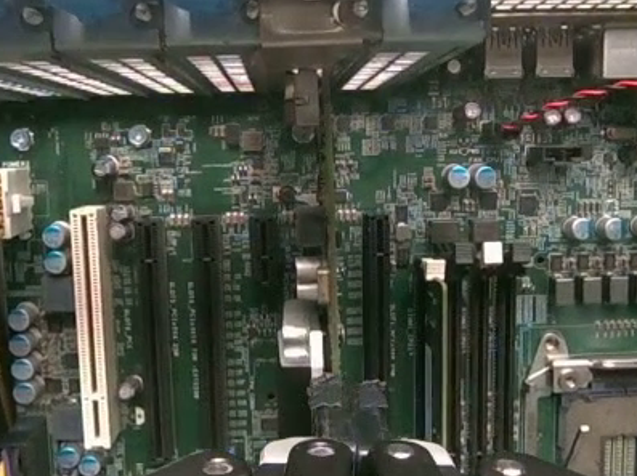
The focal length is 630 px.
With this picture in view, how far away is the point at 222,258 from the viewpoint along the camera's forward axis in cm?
23.3

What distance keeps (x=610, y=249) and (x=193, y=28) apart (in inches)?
7.37

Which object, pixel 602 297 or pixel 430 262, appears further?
pixel 602 297

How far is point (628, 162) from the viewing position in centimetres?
23.5

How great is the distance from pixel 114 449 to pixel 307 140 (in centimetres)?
13.7

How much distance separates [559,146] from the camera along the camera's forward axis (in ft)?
0.738

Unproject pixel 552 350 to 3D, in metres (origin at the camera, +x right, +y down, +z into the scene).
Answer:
(0.089, 0.043, 0.244)

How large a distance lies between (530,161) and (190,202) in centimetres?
12.6

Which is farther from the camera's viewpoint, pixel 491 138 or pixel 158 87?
pixel 491 138

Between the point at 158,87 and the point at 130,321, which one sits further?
the point at 130,321

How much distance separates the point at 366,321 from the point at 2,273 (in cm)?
13.4

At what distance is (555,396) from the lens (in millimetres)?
246

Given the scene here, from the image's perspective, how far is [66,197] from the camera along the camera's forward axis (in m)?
0.226

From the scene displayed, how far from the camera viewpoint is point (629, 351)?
9.66 inches

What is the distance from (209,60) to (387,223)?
0.108m

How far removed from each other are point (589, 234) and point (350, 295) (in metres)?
0.093

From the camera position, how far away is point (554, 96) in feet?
0.748

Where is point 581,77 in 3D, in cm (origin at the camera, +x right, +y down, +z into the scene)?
(9.1, -5.6, 21.7)

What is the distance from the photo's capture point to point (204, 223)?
0.738 feet

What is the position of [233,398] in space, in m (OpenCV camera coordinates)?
(-0.032, 0.060, 0.240)

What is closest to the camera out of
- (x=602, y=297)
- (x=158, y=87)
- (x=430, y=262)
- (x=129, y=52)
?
(x=129, y=52)

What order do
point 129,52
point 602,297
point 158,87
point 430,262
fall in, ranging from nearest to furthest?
point 129,52 → point 158,87 → point 430,262 → point 602,297

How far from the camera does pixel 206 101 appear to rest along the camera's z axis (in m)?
0.224
